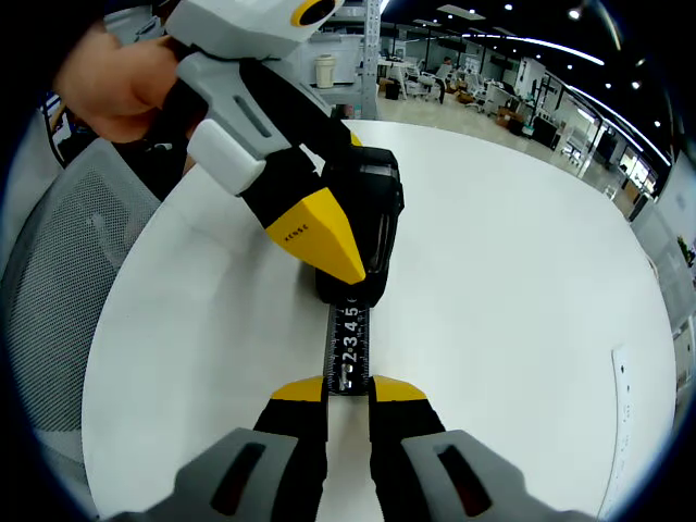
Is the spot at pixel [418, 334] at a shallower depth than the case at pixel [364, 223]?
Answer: No
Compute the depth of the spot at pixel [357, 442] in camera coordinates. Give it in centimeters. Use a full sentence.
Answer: The range from the camera to the spot at pixel [357, 442] is 10.4 centimeters.
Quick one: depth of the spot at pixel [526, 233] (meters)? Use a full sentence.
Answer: In camera coordinates, the spot at pixel [526, 233] has a depth of 0.208 meters.
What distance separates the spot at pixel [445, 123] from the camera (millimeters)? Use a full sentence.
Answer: The distance between the lens and the spot at pixel [445, 123] is 2601 millimeters.
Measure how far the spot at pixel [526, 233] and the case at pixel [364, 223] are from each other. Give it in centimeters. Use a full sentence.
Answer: distance from the spot at pixel [526, 233] to the case at pixel [364, 223] is roughly 21.8 centimeters
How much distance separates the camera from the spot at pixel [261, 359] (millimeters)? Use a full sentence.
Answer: From the lens, the spot at pixel [261, 359] is about 131 millimeters away.
